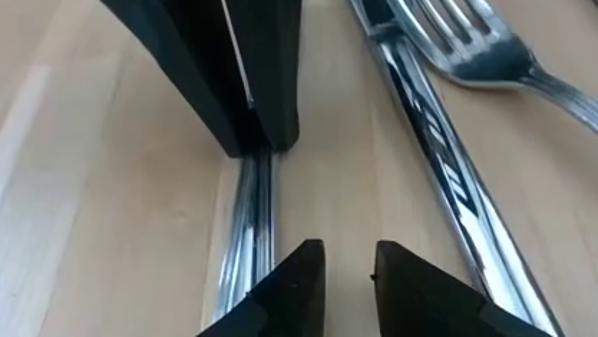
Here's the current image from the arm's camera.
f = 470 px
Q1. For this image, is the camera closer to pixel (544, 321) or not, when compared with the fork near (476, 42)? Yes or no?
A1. yes

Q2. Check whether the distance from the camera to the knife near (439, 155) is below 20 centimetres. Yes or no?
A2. yes

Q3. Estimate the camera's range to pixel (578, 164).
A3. About 11.1 centimetres from the camera.

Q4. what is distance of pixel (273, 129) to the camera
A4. Pixel (273, 129) sits about 12.7 centimetres away.

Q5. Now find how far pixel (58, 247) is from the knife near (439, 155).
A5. Looks like 10.4 centimetres.

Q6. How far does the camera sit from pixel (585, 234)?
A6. 10.2 centimetres or so.

